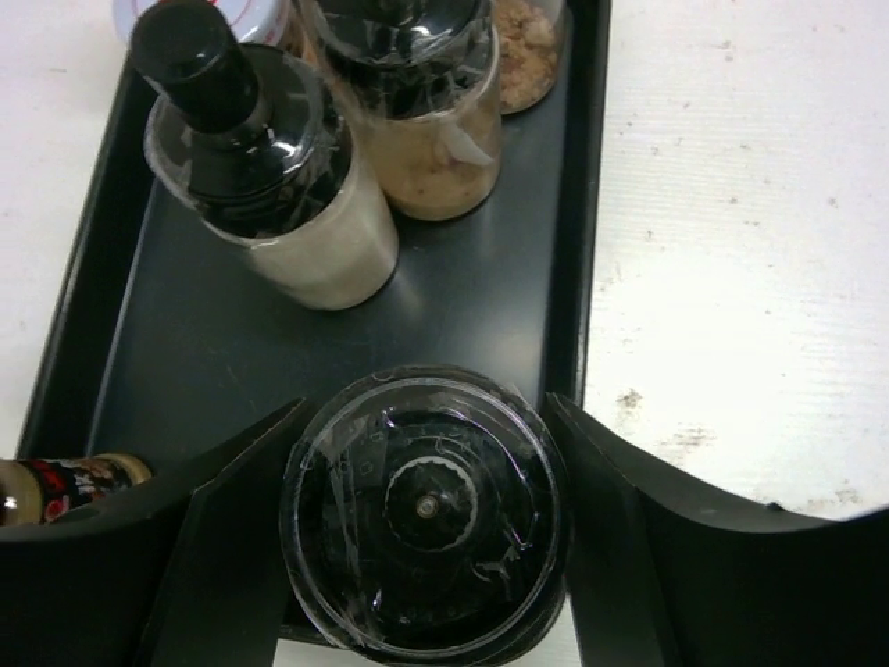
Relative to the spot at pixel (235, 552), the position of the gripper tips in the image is higher.
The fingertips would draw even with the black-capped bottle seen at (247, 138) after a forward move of 62 mm.
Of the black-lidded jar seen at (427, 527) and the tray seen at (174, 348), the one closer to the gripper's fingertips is the black-lidded jar.
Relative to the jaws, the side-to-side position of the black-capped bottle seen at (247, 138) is 51 mm to the left.
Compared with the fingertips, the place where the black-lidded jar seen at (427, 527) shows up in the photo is lower.
